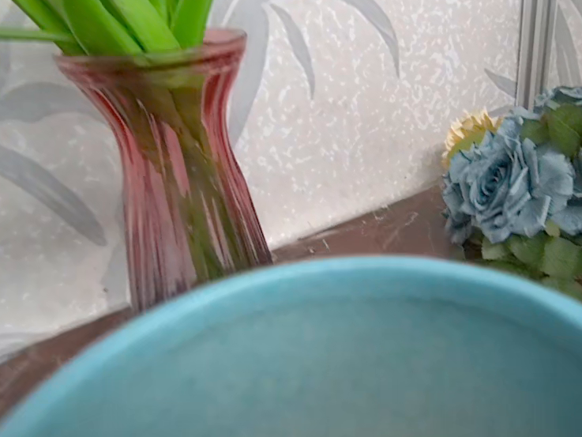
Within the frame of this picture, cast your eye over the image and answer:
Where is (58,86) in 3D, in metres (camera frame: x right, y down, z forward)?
(-0.181, -0.098, 0.471)

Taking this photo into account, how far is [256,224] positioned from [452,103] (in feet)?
1.503

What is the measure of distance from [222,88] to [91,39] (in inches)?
2.58

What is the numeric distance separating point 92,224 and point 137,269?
190 mm

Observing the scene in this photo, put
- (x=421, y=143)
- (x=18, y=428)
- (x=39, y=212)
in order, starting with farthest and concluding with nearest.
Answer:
1. (x=421, y=143)
2. (x=39, y=212)
3. (x=18, y=428)

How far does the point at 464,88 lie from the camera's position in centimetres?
71.0

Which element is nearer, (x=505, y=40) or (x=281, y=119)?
(x=281, y=119)

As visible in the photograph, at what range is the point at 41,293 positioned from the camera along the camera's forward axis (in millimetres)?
503

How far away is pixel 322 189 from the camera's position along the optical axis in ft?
2.072

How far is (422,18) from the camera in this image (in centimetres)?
64.3

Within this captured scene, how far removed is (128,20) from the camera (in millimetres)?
274

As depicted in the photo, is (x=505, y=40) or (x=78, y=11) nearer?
(x=78, y=11)

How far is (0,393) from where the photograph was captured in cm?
41.3

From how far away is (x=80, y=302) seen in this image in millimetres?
522

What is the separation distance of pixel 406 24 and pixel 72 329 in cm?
46.8

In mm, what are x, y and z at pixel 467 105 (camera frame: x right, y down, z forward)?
(251, -148, 721)

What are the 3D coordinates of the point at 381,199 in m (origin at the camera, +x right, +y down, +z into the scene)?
(0.122, -0.022, 0.682)

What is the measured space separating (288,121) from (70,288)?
0.854 ft

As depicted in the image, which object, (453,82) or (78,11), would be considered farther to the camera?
(453,82)

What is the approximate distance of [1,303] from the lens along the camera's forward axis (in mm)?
489

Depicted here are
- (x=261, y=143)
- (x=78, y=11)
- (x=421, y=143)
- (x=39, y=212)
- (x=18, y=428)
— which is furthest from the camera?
(x=421, y=143)

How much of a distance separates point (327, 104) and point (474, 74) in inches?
9.78

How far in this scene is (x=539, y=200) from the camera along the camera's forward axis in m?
0.405
